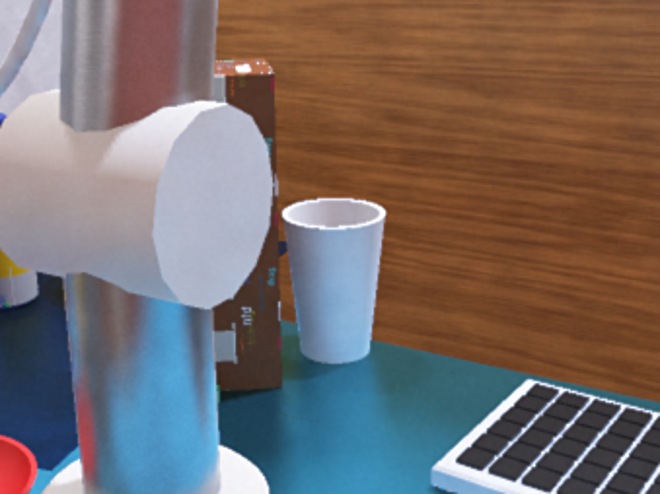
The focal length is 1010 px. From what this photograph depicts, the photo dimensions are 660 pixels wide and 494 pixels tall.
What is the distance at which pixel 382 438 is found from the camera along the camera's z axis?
0.620 meters

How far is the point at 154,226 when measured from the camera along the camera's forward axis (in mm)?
390

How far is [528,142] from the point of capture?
1010mm

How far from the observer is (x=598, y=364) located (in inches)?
41.12

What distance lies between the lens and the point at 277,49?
1.116 metres

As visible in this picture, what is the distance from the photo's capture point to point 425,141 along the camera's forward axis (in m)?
1.063
